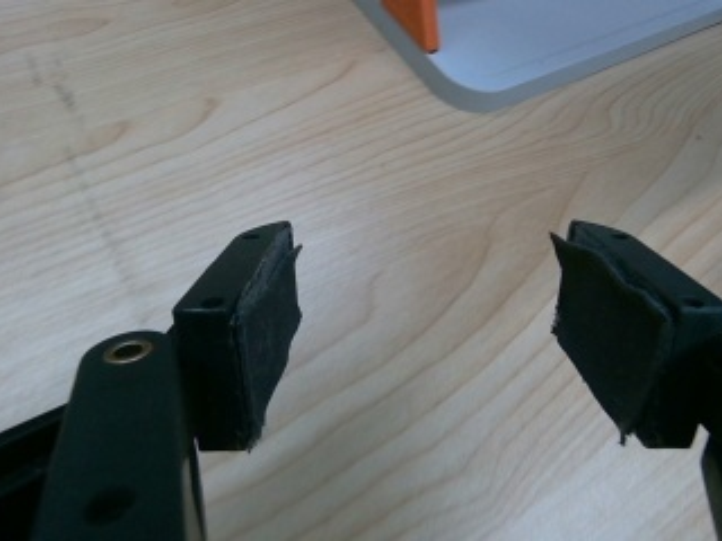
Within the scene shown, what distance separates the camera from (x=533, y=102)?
0.221 m

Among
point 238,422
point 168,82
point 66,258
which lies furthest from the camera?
point 168,82

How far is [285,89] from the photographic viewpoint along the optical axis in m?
0.203

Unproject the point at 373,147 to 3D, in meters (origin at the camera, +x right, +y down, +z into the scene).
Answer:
(0.005, -0.049, 0.194)

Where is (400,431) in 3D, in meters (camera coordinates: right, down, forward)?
(0.012, 0.047, 0.142)

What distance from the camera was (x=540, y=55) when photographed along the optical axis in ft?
0.740

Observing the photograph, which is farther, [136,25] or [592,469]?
[136,25]

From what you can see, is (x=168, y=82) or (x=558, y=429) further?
(x=168, y=82)

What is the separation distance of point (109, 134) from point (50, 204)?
34mm

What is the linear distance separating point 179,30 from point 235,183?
0.279ft

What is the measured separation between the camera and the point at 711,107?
0.241 m

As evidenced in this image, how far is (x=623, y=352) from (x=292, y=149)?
0.465 ft

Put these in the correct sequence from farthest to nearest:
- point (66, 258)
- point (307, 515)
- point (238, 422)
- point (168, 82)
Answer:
point (168, 82) > point (66, 258) > point (307, 515) > point (238, 422)

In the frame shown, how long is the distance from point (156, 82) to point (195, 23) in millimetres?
39

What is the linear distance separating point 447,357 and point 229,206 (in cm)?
9.0

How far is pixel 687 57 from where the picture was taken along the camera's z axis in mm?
260

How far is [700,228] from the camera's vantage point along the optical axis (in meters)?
0.197

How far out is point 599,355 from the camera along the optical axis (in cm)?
8.9

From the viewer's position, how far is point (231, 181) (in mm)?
177

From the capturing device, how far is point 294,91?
0.665ft

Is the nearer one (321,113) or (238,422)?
(238,422)

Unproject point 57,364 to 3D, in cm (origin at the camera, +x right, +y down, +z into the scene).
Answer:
(-8.3, 2.6, 13.9)

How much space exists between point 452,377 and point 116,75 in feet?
0.556
